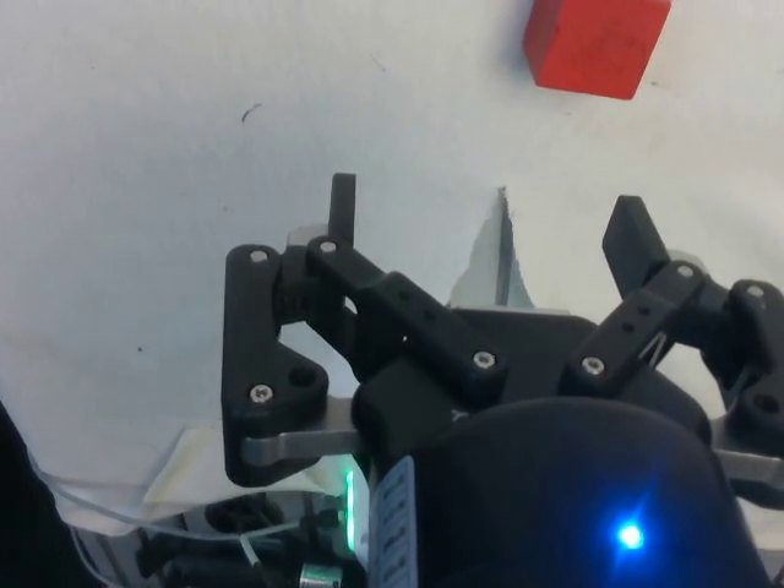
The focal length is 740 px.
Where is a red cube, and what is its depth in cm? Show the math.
Location: (599, 39)
Endpoints: (523, 50), (653, 50)
Span in the image = 653 - 523 = 130 px
Actual span: about 6.5 cm
Distance from the camera = focal length * actual span / span in the image = 740 * 6.5 / 130 = 37.0 cm
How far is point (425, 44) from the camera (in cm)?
39.7
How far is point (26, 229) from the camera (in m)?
0.473
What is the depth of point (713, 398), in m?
0.584
